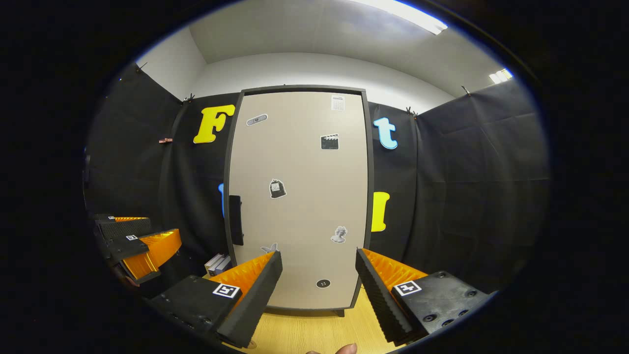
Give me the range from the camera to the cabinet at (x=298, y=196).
14 inches
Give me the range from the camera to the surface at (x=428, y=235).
28 inches
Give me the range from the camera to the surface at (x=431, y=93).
44 inches
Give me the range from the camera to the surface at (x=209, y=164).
30 inches
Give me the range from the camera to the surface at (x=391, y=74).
42 inches
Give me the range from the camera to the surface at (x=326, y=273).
14 inches
